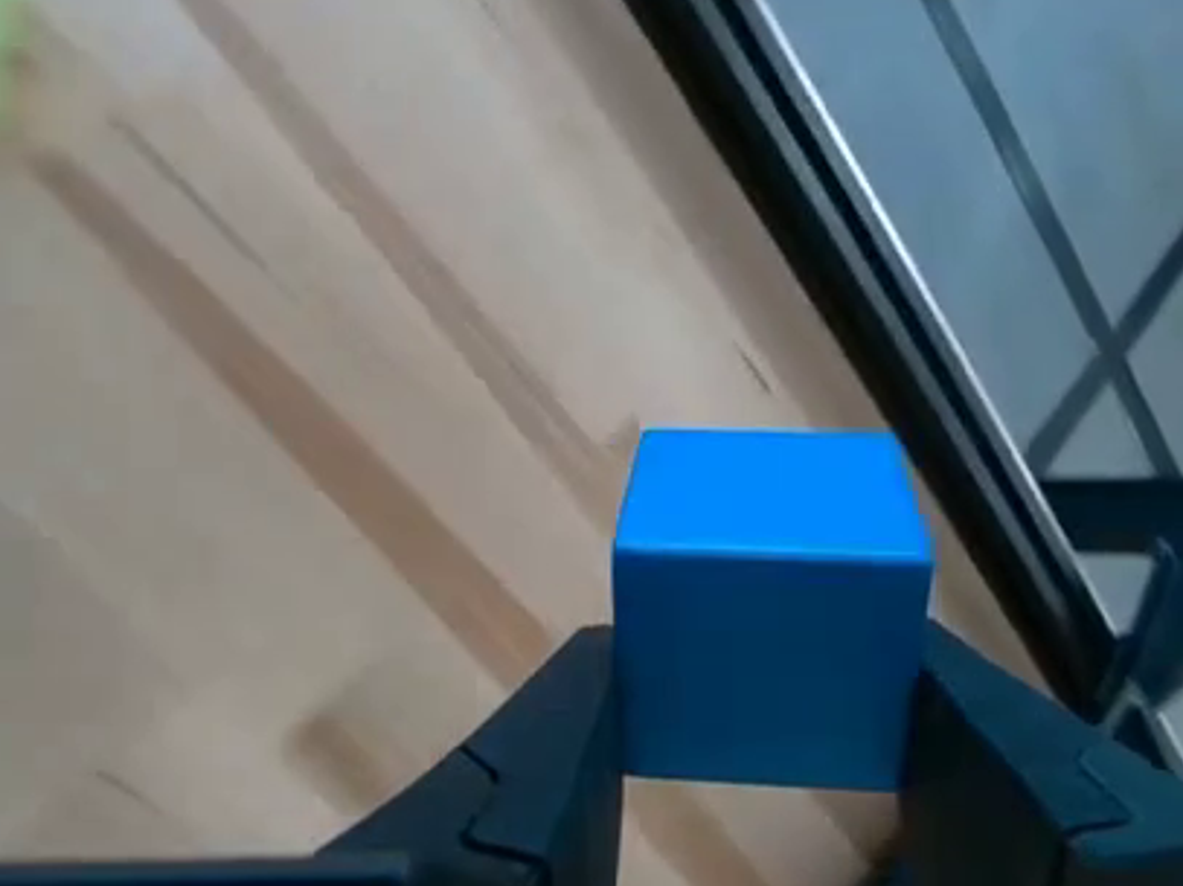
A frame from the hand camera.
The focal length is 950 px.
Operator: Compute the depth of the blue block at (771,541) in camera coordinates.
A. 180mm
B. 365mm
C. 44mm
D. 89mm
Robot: D
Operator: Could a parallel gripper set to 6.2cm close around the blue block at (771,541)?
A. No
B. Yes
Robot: B
